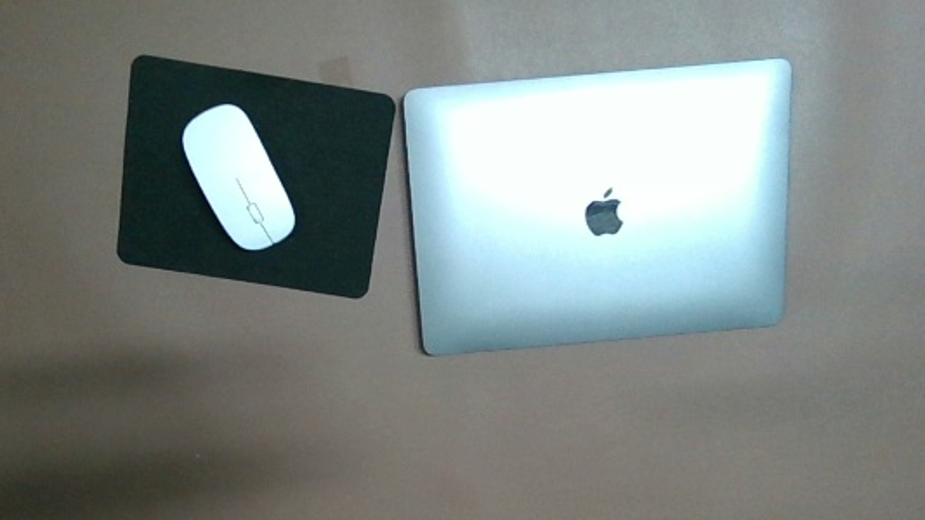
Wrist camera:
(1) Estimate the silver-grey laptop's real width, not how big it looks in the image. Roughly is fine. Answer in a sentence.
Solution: For the silver-grey laptop, the width is 209 mm.
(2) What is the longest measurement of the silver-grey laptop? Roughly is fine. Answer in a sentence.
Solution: Taking its longest dimension, the silver-grey laptop measures about 302 mm.
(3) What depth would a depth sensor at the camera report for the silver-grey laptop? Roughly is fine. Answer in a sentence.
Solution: The estimated depth of the silver-grey laptop from the camera is 538 mm.
